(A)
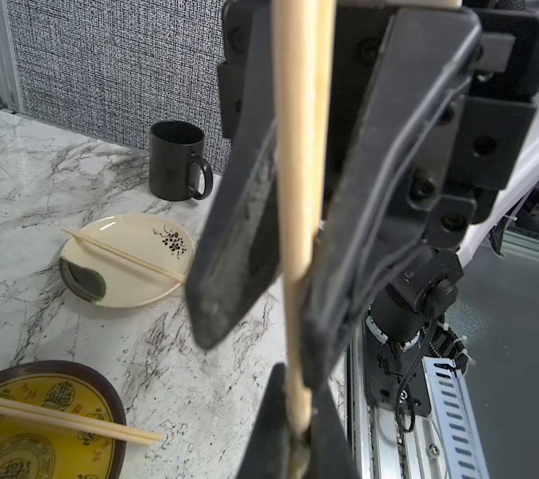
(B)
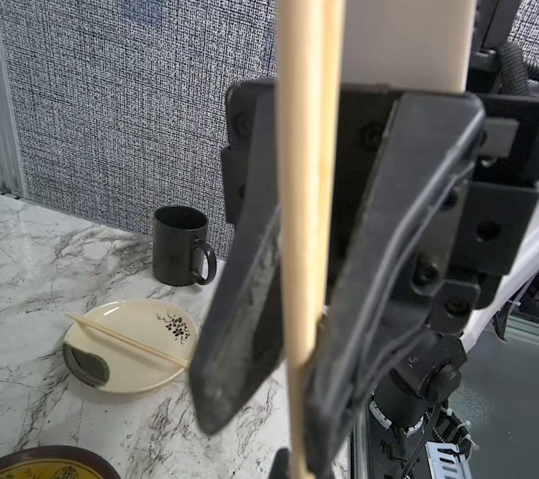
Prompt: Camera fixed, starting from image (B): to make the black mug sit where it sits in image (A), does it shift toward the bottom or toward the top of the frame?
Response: Toward the top.

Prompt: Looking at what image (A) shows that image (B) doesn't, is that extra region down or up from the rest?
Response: Down.

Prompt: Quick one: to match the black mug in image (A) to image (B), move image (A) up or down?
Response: Down.

